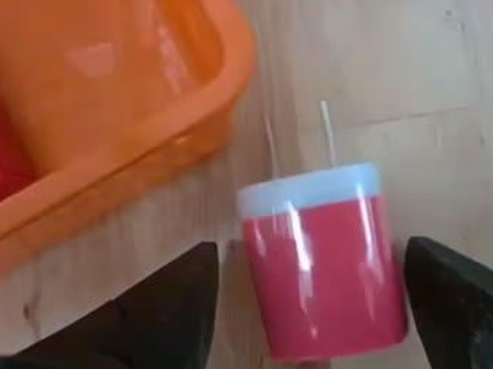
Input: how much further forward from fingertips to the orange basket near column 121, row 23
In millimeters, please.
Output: That'd be 39 mm.
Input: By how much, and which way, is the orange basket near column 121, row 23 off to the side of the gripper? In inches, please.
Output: Close to 2.1 in left.
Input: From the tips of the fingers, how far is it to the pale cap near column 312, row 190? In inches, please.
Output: I'd put it at 1.1 in.
